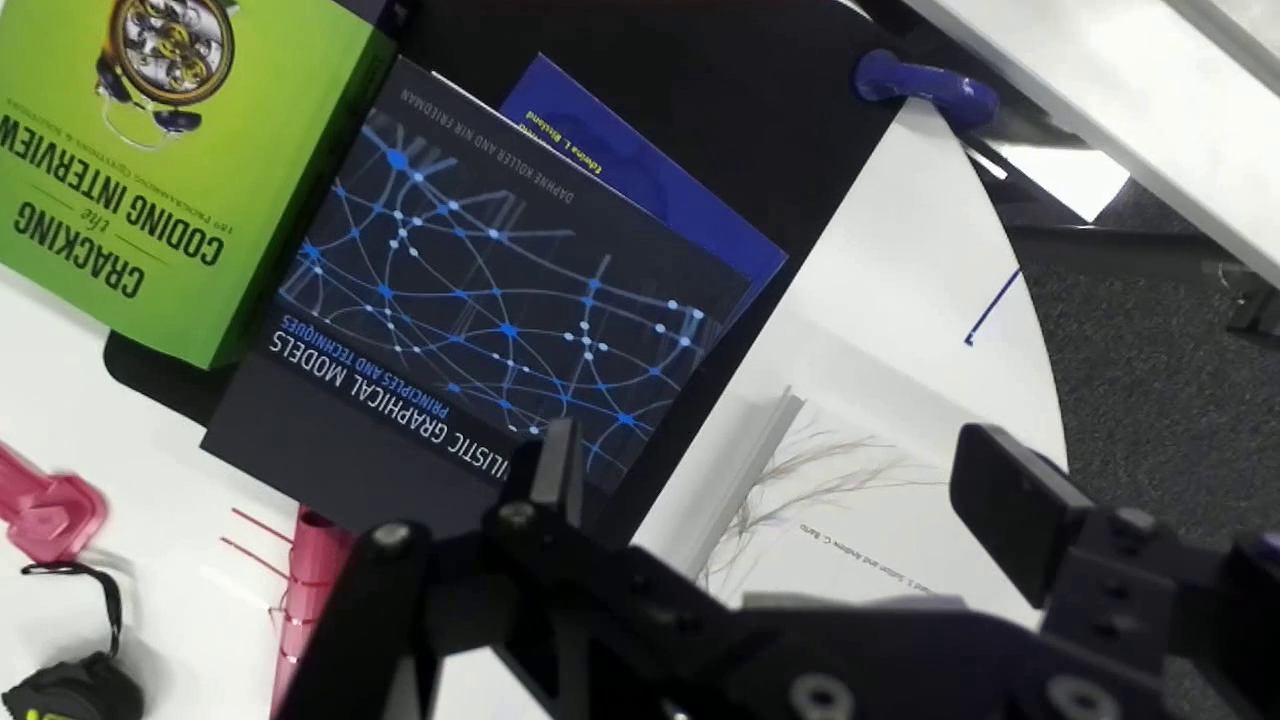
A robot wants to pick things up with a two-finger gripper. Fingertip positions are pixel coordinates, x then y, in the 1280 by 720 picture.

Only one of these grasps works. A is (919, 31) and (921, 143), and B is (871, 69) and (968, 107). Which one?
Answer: A

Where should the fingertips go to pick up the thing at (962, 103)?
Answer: [[917, 120], [935, 56]]

